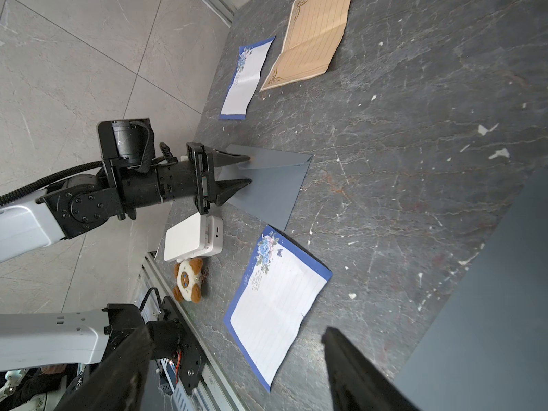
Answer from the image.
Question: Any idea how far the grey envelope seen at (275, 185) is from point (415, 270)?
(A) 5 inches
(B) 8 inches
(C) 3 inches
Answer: (B)

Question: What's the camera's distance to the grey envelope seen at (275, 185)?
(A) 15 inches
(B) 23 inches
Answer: (A)

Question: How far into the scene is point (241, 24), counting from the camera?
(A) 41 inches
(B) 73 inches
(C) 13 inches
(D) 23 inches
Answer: (D)

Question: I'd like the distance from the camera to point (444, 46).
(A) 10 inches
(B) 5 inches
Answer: (A)

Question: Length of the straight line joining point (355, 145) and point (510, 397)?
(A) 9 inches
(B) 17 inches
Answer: (A)

